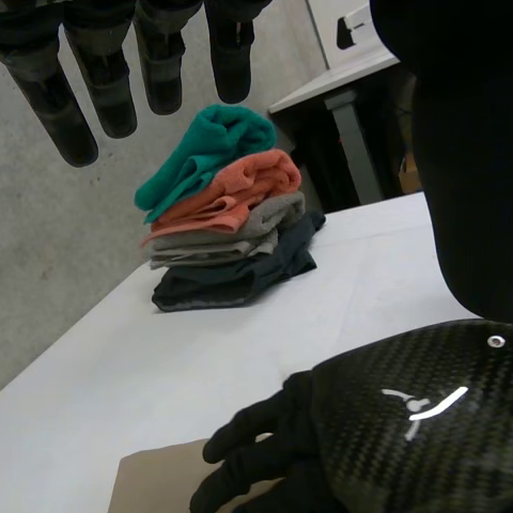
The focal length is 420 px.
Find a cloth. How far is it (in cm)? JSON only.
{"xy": [226, 285], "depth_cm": 56.8}
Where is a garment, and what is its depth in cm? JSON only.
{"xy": [263, 175], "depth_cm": 59.2}
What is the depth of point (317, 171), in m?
1.94
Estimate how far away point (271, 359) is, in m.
0.43
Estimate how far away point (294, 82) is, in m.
1.95
